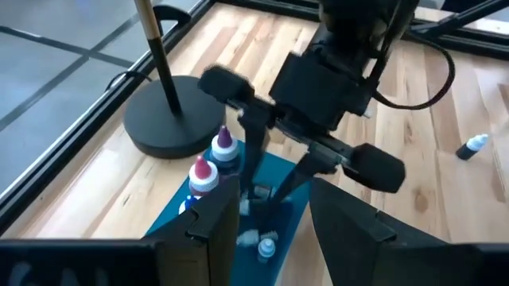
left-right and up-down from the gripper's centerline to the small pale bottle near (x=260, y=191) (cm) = left 0.6; down 10.5
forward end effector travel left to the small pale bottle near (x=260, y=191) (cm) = 18.1
